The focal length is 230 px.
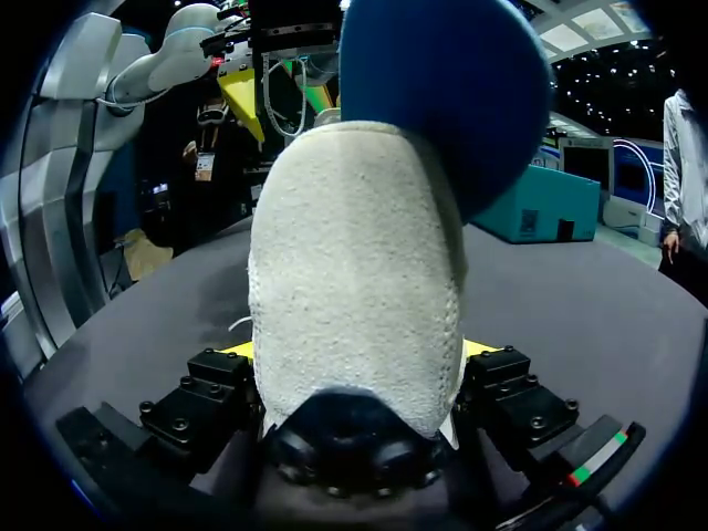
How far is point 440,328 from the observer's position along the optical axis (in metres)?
0.052

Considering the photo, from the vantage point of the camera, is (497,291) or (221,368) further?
(497,291)

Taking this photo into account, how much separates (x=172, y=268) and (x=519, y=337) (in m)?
0.464

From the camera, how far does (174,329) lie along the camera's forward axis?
15.8cm

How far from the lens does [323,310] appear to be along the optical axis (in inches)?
2.06

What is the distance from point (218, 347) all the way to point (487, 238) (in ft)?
1.403

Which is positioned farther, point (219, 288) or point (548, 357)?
point (219, 288)

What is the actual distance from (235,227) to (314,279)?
0.602 meters

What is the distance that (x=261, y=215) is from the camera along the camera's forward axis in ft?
0.192

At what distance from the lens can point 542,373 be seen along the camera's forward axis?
103 mm

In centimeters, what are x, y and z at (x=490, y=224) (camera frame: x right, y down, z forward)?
(26.1, -6.1, 41.3)

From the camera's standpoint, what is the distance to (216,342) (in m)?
0.150

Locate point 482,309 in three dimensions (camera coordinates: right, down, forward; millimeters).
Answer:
(110, 49, 184)

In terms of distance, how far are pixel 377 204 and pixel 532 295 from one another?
0.230 m

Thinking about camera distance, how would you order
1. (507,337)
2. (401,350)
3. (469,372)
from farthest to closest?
(507,337) → (469,372) → (401,350)

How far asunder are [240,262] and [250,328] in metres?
0.175

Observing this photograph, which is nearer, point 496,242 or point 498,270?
point 498,270

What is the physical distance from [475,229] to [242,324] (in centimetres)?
44.3

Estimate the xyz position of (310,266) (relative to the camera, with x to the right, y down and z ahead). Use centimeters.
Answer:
(-1.1, 0.3, 5.4)

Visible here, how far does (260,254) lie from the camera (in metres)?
0.059

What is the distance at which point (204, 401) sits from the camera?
4.8cm

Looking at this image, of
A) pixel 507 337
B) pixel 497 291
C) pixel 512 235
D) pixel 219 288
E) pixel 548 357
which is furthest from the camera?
pixel 512 235

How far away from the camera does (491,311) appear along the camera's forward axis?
17.9 cm
